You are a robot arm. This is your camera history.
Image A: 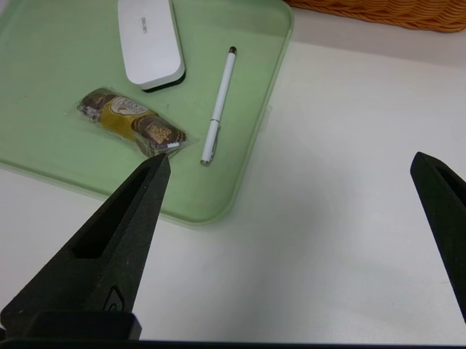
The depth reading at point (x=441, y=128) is 0.277m.
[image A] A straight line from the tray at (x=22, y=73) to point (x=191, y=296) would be 0.347m long.
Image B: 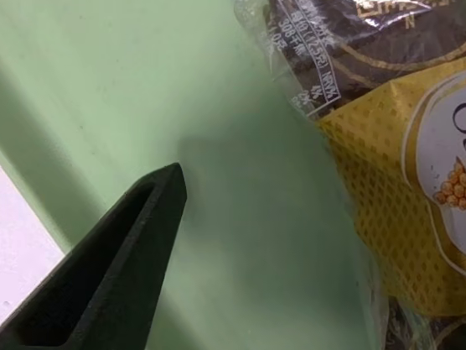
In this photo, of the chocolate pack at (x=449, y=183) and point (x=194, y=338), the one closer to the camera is the chocolate pack at (x=449, y=183).
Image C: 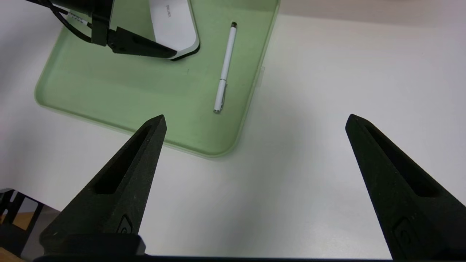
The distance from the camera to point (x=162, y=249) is 0.301m.
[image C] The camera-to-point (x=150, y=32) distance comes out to 0.385m.
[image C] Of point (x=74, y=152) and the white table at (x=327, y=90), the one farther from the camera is point (x=74, y=152).
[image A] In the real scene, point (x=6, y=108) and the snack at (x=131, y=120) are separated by 0.199m, point to point.
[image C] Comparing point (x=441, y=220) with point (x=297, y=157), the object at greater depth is point (x=297, y=157).
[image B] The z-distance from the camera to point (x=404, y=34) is 0.088m.
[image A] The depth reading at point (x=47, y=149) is 0.367m.
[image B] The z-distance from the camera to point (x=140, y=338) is 0.098m.
